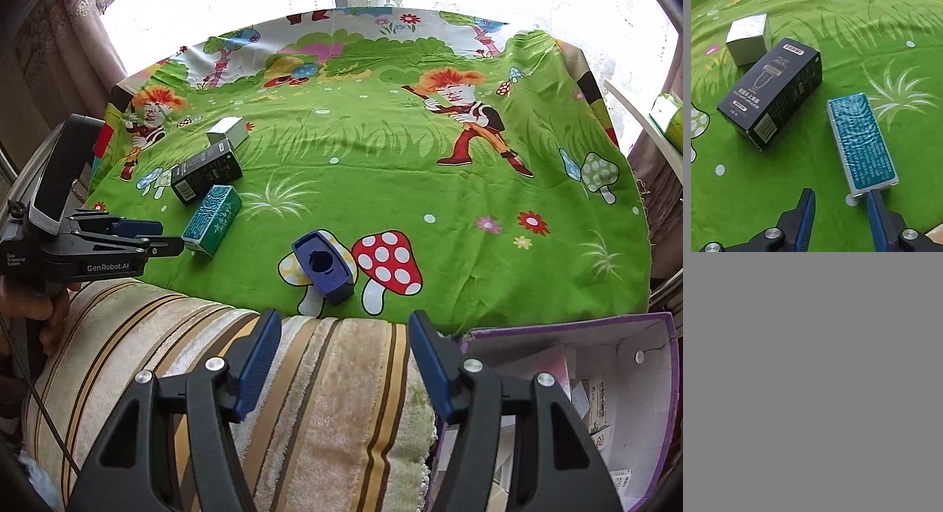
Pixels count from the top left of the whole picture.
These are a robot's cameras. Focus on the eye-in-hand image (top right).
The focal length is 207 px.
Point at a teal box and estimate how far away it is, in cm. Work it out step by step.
Position in the image: (862, 143)
Edge pixels: (838, 151), (882, 138)
Size in the image = √((882 - 838)² + (151 - 138)²) = 46 px
Physical size ≈ 3.1 cm
Depth = focal length × physical size / size in the image = 207 × 3.1 / 46 = 14.0 cm
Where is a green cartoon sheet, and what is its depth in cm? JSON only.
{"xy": [877, 49], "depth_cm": 20.2}
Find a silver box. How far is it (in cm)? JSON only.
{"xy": [748, 37], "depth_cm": 16.5}
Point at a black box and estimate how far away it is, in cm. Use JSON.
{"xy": [771, 91], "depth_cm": 13.6}
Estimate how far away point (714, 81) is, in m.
0.187
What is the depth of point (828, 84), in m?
0.184
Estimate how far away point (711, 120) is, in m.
0.170
